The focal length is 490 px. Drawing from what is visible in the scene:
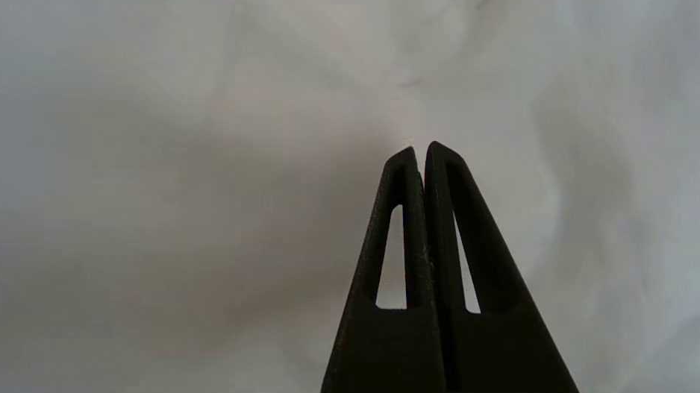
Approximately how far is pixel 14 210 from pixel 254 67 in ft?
0.228

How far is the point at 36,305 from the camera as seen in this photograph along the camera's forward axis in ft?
0.445

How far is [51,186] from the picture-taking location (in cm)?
12.6

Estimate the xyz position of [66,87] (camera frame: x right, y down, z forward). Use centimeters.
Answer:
(-6.7, -2.6, 11.9)

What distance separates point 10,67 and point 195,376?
0.096 meters

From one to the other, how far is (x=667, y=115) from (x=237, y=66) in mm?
133

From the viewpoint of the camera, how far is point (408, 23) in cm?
13.0

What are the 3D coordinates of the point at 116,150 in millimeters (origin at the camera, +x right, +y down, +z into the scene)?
(-58, -12, 125)

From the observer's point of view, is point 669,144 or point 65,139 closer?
point 65,139

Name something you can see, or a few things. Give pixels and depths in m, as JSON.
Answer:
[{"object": "duvet", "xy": [199, 96], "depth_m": 0.125}]

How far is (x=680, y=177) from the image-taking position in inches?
6.14

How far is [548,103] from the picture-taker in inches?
5.59

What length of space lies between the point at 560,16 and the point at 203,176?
110 mm

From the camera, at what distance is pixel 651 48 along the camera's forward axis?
13.9 cm

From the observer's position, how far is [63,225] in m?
0.129

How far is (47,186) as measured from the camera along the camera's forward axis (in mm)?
125

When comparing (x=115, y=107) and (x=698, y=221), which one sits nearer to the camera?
(x=115, y=107)
